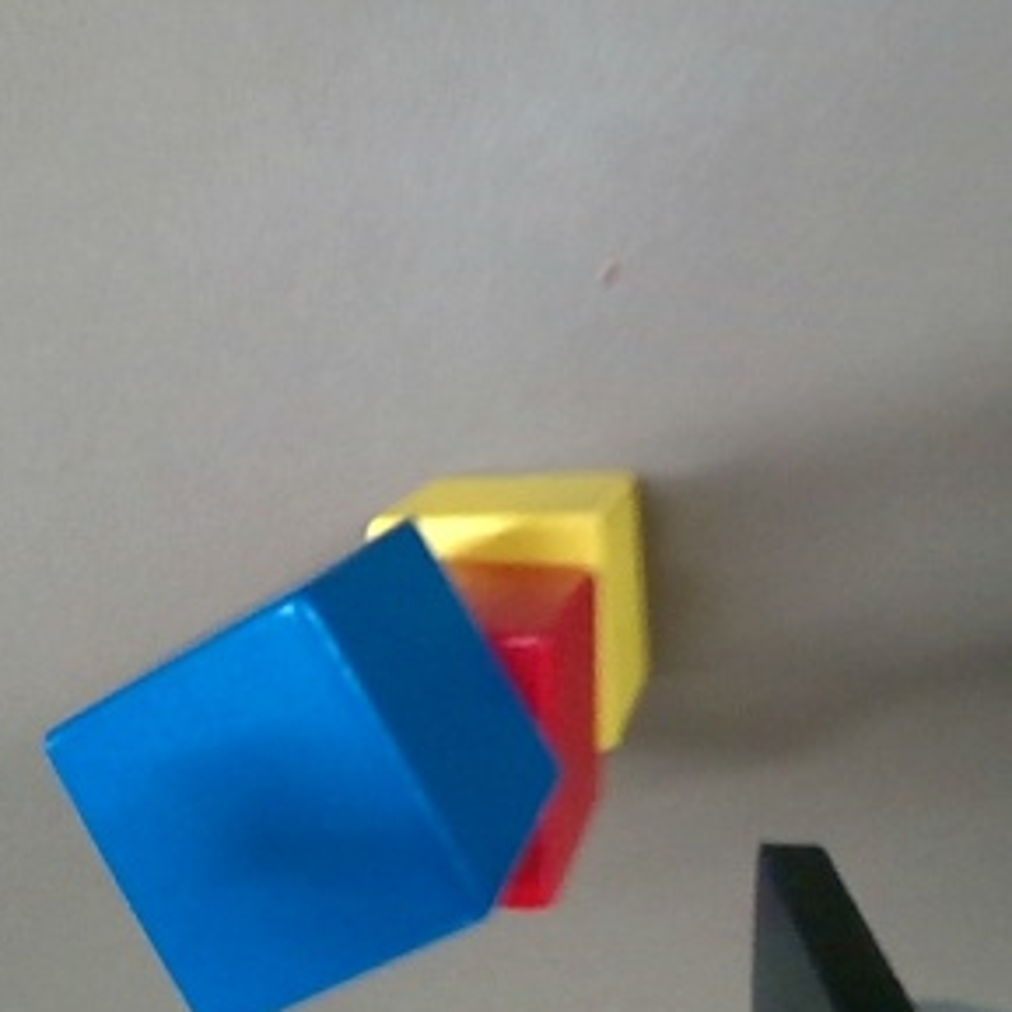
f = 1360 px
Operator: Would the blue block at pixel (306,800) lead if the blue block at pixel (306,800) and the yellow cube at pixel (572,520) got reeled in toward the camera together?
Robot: yes
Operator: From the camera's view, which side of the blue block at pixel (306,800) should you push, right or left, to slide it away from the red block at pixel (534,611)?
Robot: right
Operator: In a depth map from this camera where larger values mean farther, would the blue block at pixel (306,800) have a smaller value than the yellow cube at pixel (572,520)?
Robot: yes
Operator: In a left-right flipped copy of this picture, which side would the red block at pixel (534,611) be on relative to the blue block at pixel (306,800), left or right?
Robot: left
